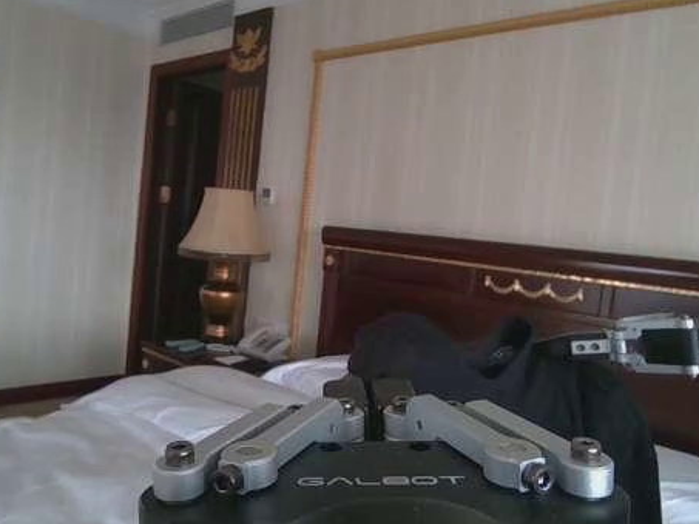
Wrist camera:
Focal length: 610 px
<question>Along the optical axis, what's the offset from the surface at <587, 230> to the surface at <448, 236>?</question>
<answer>34 cm, approximately.</answer>
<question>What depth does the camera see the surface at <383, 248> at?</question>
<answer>Estimated at 244 cm.</answer>
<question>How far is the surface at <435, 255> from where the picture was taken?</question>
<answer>Depth: 227 cm.</answer>
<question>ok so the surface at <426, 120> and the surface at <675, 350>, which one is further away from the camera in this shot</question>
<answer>The surface at <426, 120> is the more distant one.</answer>
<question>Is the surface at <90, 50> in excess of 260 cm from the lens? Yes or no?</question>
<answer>yes</answer>
